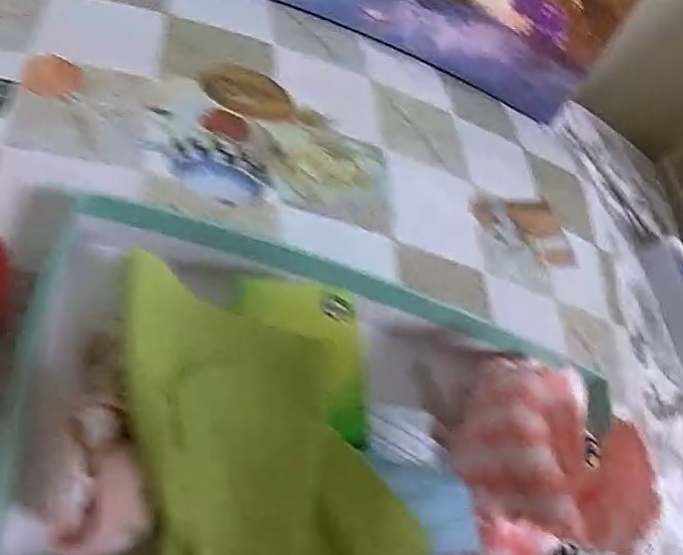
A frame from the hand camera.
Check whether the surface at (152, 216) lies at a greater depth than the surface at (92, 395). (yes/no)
yes
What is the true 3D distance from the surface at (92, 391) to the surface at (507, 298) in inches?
approx. 9.8 inches
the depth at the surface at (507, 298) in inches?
approx. 14.2 inches
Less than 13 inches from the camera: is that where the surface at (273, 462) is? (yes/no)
yes
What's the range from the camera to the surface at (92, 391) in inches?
approx. 7.7 inches
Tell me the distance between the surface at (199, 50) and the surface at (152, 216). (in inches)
approx. 5.8 inches
